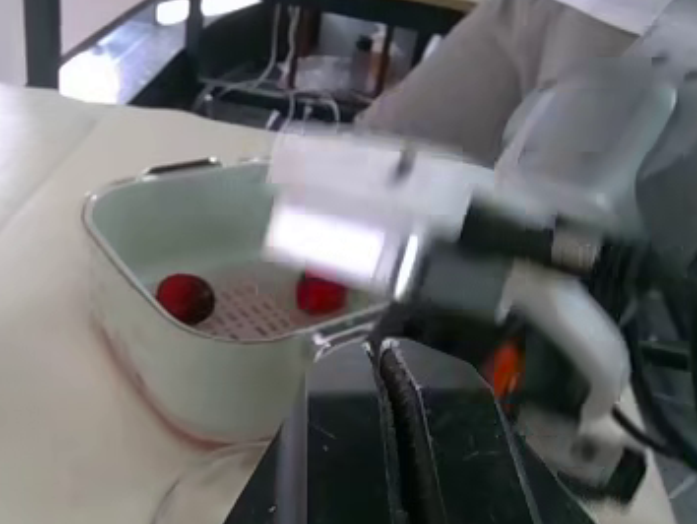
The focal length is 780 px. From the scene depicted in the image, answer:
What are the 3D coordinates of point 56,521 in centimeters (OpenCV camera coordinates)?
(-11.9, 10.5, 30.2)

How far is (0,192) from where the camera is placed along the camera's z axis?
51.6 centimetres

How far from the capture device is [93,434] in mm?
345

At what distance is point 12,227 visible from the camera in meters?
0.482

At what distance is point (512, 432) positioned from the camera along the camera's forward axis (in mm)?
69

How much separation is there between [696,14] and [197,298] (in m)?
0.266

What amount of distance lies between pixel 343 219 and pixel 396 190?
1.3cm

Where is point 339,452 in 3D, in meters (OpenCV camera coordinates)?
(-0.001, 0.017, 0.066)

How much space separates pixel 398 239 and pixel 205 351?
17.1 centimetres

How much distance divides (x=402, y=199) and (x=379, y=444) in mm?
101

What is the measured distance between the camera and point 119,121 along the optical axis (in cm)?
64.0

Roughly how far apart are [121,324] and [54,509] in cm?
8.6

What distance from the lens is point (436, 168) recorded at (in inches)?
6.58

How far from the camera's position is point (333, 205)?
0.544 ft

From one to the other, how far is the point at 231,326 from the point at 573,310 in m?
0.269

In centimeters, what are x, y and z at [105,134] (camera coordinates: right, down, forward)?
(-19.4, -10.1, 61.5)

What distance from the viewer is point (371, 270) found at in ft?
0.550

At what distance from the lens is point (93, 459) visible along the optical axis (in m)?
0.332
